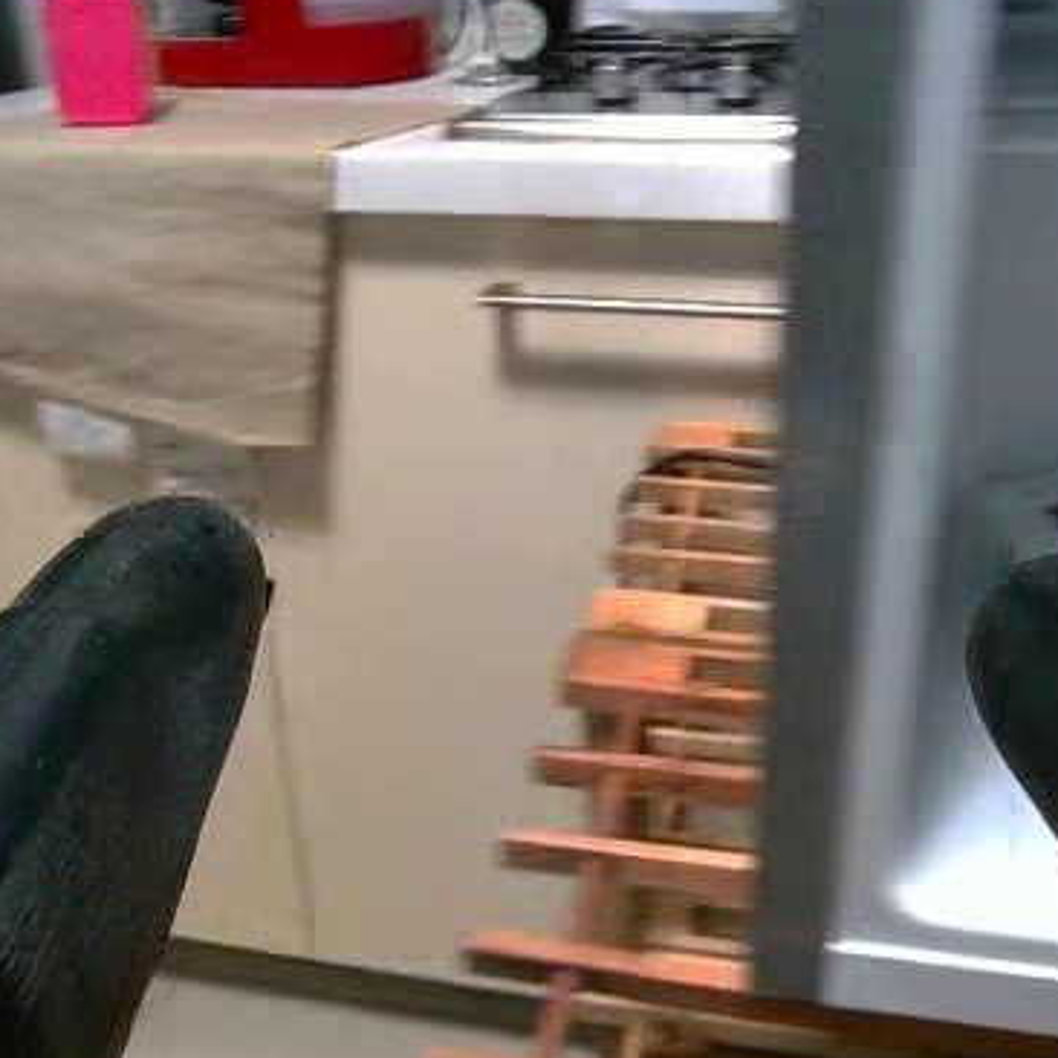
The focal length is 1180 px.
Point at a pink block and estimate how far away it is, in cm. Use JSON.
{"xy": [99, 44], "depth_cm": 79.0}
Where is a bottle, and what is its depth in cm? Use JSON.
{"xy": [536, 1], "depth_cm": 104.7}
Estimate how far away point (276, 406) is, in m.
0.757
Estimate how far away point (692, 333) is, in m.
0.707
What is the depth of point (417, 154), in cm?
69.0
